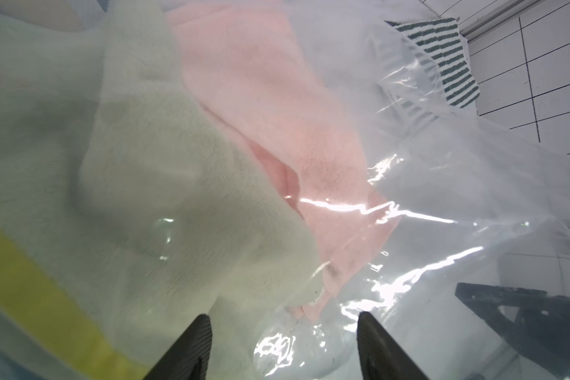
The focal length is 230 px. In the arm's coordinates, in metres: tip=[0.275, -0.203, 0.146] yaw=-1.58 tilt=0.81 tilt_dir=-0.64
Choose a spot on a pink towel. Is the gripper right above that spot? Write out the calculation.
Pink towel: at (253, 84)
Spot straight below the gripper: (199, 274)
Error right in the image ≈ 0.033 m
Error up in the image ≈ 0.159 m
Image right, in the arm's axes = (cos(yaw), sin(yaw)) = (cos(-1.58), sin(-1.58)) = (-0.009, -1.000)
Image up, in the arm's axes = (-sin(yaw), cos(yaw)) = (1.000, -0.009)
Move = error right × image right + error up × image up = 0.033 × (-0.009, -1.000) + 0.159 × (1.000, -0.009) = (0.159, -0.034) m
New position = tip + move = (0.275, -0.203) + (0.159, -0.034) = (0.434, -0.237) m
Length of the move = √(0.159² + (-0.034)²) = 0.163 m
Lined up (within 0.02 m)? 0.163 ≥ 0.02, so no
